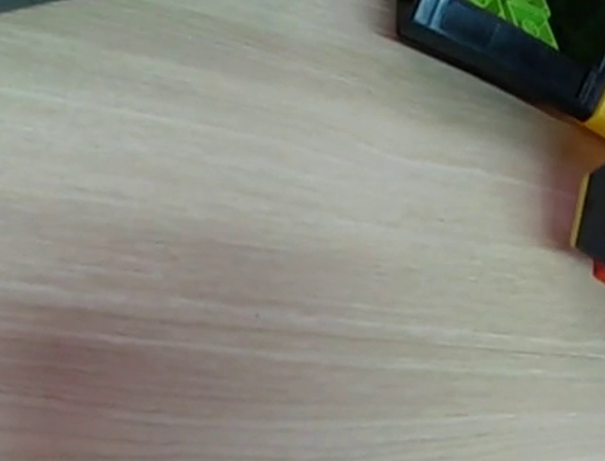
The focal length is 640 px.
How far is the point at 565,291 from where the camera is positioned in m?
0.29

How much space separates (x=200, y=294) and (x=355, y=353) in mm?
61

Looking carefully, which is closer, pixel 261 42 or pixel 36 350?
pixel 36 350

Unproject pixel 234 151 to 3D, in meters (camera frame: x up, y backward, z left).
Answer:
(0.031, -0.247, 0.027)

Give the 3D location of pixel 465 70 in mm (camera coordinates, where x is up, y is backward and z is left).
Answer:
(88, -331, -89)

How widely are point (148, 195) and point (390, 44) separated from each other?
159mm

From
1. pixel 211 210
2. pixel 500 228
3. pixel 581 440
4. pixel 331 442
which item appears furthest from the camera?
pixel 500 228

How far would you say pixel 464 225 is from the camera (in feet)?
0.92

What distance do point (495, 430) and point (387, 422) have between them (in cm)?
5.2

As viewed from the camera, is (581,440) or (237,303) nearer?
(237,303)

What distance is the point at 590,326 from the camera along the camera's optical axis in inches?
11.43

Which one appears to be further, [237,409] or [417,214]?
[417,214]

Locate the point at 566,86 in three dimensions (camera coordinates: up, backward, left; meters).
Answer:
(0.075, -0.301, -0.136)

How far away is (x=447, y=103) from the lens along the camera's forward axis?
31.3cm

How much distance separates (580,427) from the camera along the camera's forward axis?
260 mm

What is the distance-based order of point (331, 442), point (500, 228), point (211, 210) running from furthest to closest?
1. point (500, 228)
2. point (211, 210)
3. point (331, 442)

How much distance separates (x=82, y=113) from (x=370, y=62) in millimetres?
144

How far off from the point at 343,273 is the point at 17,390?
12.9cm

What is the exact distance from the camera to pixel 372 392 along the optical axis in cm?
22.6

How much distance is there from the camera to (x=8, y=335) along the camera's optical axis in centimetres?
18.3

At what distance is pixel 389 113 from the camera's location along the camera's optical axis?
0.29m

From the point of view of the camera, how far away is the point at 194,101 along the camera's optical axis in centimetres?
24.9

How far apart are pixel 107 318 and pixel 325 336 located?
0.259 ft
